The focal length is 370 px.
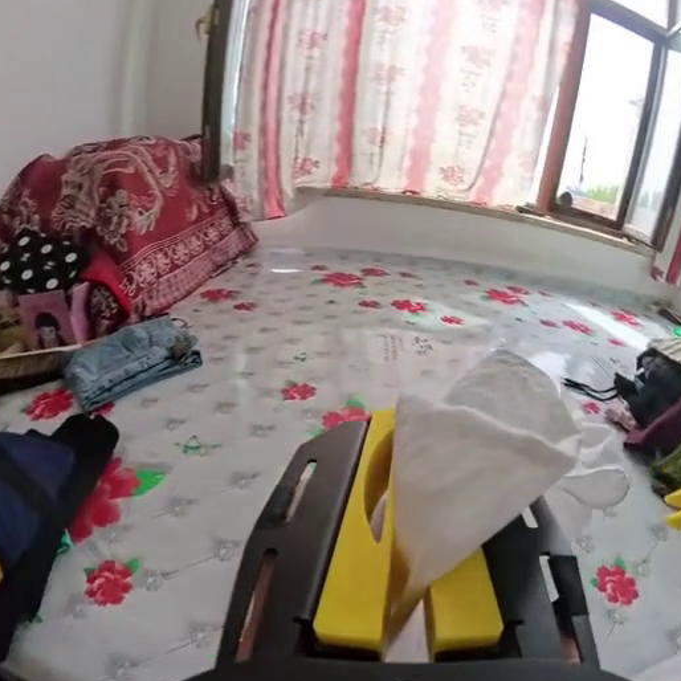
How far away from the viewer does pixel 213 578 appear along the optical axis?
0.50m

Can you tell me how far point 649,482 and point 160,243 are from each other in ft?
6.18

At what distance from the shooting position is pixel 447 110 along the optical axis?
75.47 inches

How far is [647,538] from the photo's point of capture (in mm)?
511

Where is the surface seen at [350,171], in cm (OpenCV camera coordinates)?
(2.8, -99.9, 213.4)

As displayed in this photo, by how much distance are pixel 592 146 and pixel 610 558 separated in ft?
8.61

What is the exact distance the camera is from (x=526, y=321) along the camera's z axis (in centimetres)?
157.4

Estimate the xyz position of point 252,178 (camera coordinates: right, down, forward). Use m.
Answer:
(-0.502, -0.892, 1.985)

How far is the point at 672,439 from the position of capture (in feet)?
2.18

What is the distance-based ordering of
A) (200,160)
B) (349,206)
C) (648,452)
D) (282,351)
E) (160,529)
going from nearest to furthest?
(160,529) < (648,452) < (282,351) < (200,160) < (349,206)

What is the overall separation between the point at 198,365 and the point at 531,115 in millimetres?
2257

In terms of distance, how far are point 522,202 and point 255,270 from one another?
66.48 inches

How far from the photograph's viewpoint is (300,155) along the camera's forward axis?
6.688 ft

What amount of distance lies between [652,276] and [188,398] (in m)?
2.85

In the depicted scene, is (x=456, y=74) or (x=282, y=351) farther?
(x=456, y=74)

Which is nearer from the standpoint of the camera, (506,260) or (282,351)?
(282,351)

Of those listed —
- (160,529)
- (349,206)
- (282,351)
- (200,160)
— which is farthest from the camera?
(349,206)

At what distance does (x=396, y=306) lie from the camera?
1596mm

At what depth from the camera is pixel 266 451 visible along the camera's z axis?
78.1 centimetres

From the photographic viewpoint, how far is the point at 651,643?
1.038ft

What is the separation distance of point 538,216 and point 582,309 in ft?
2.32

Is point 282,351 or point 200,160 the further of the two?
point 200,160

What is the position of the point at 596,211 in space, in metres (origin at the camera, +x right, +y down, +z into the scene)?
(1.777, -1.025, 2.227)
